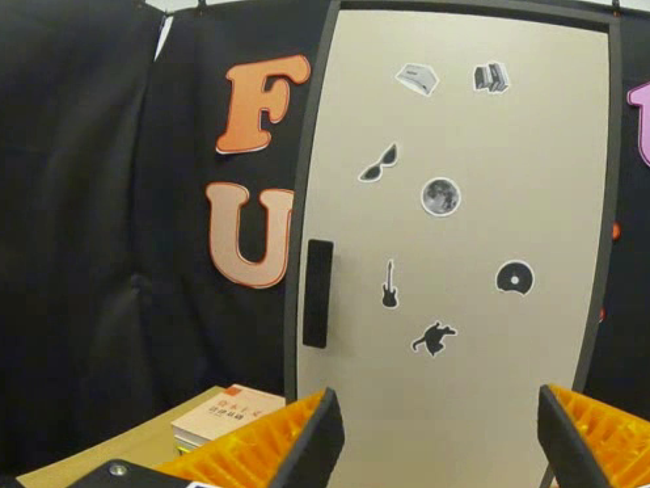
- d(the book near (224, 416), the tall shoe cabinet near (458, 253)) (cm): 64.4
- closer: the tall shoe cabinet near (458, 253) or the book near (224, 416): tall shoe cabinet
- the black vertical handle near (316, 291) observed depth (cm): 41.3
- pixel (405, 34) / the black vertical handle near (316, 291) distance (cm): 30.1
